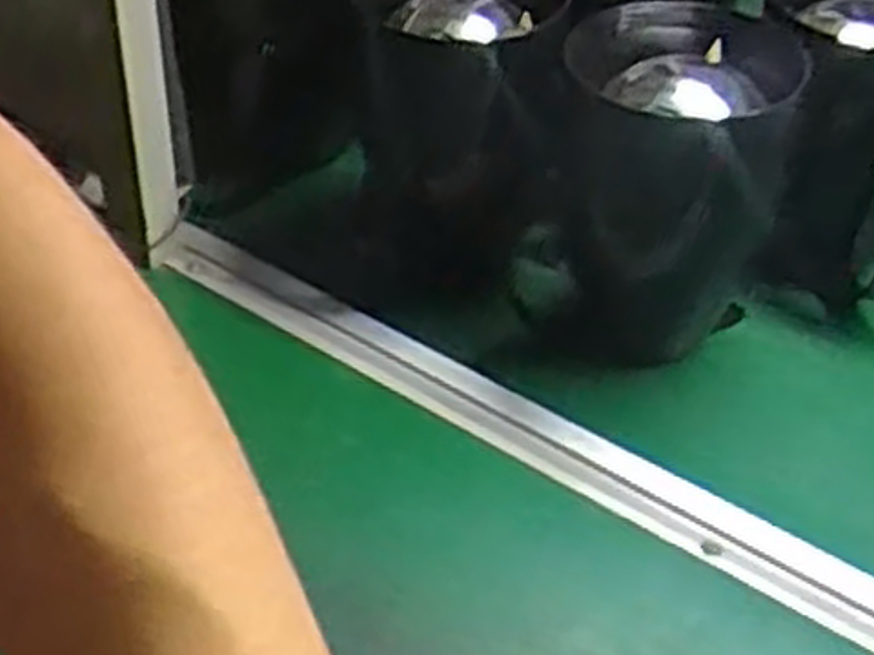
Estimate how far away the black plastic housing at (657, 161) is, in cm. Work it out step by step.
Edges: (710, 3), (620, 366)
True size ≈ 22.1 cm
Size in the image = √((710 - 620)² + (366 - 3)²) = 374 px
Focal length ≈ 1290 px
Depth = focal length · true size / size in the image = 1290 · 22.1 / 374 = 76.2 cm
